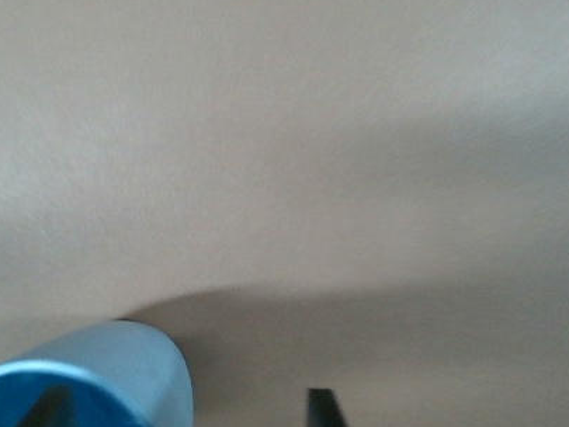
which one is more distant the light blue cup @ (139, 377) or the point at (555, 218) point at (555, 218)
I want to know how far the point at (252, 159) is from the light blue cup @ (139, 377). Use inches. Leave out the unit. 4.3
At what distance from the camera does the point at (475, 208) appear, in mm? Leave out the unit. 242
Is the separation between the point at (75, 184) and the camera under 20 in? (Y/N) Y.
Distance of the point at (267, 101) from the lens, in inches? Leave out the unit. 9.3
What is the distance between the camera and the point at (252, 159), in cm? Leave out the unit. 23.9
